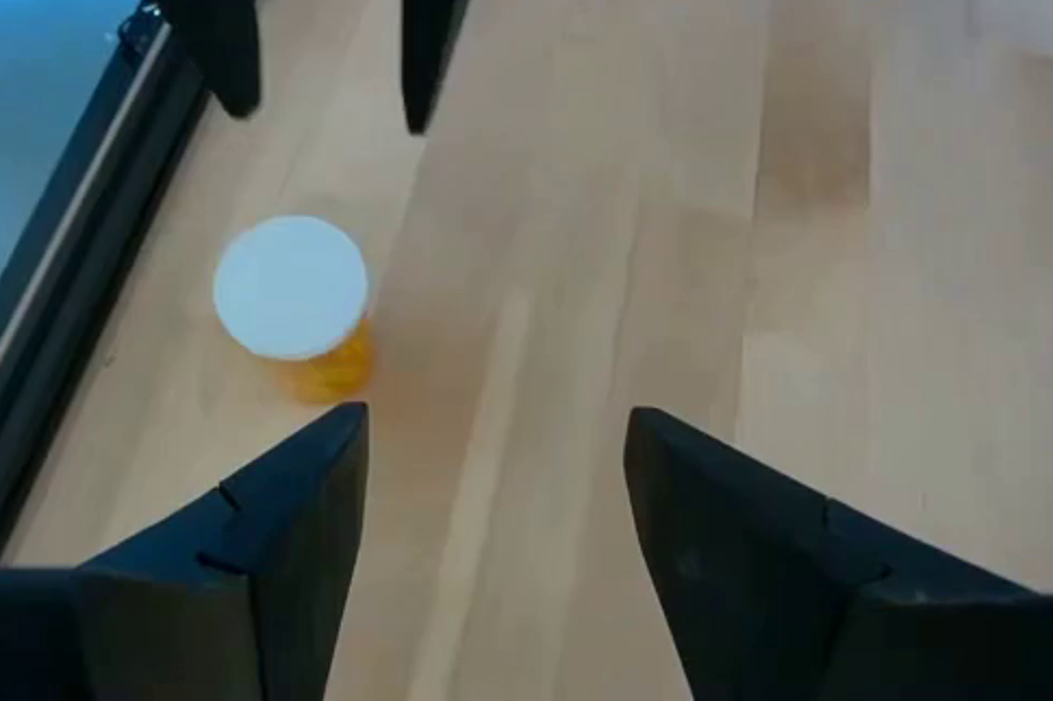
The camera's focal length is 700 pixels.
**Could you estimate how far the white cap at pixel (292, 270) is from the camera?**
20.6 cm

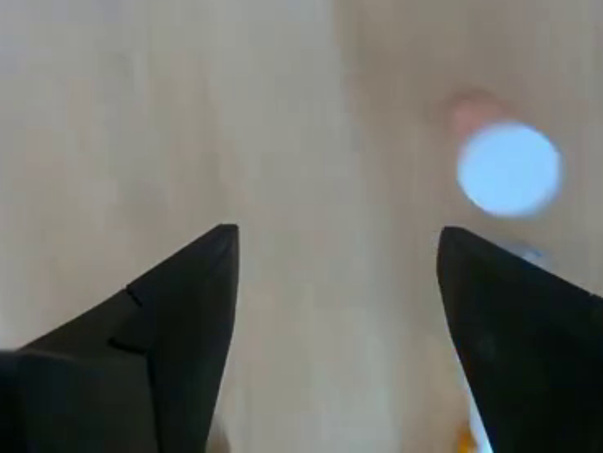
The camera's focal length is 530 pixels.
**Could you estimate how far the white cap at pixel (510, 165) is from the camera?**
14.9 cm

